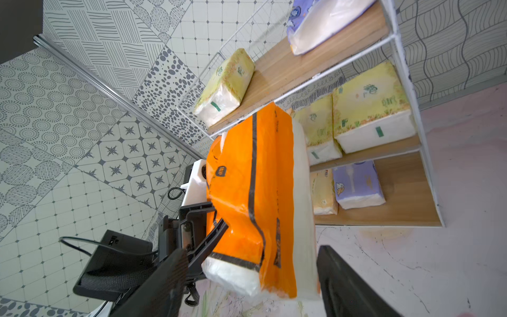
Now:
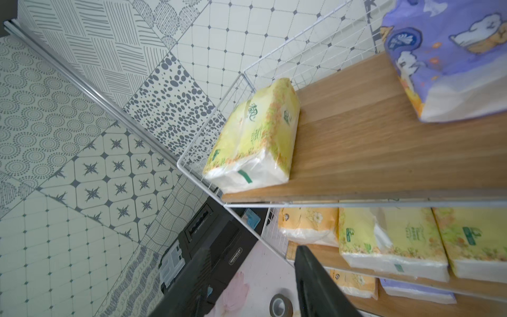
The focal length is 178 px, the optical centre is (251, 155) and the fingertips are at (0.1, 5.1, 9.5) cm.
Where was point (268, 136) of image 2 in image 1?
[223, 77]
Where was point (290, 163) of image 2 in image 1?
[242, 96]
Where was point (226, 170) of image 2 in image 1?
[204, 104]
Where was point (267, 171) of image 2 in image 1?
[226, 99]
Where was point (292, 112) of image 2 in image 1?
[245, 69]
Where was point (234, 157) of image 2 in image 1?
[208, 96]
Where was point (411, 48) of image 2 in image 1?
[294, 18]
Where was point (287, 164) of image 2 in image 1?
[238, 94]
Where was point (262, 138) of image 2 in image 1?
[221, 79]
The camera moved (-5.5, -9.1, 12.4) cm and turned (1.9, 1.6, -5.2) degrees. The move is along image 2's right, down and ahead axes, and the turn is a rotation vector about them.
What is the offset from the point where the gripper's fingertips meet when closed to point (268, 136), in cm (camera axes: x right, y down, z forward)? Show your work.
In image 1: (223, 77)
Lens distortion: small, but non-square pixels can throw off triangulation
Estimated depth: about 15.5 cm
Right of the camera: about 1.5 cm
Down from the camera: about -1.5 cm
From the fingertips = (right, down, depth) - fingertips = (1.5, -1.5, 15.5) - (0.1, 5.1, 9.5) = (1.4, -6.6, 6.0) cm
Between the fingers? no
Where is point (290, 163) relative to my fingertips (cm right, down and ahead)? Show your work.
In image 1: (242, 96)
Lens distortion: small, but non-square pixels can throw off triangulation
Estimated depth: about 17.4 cm
Right of the camera = (x - centre x) * depth / focal length = (290 - 251) * 17.4 / 178 = 3.8 cm
Down from the camera = (y - centre y) * depth / focal length = (163 - 155) * 17.4 / 178 = 0.8 cm
From the fingertips = (right, down, depth) - fingertips = (3.8, 0.8, 17.4) - (0.1, 5.1, 9.5) = (3.7, -4.3, 7.9) cm
Between the fingers? no
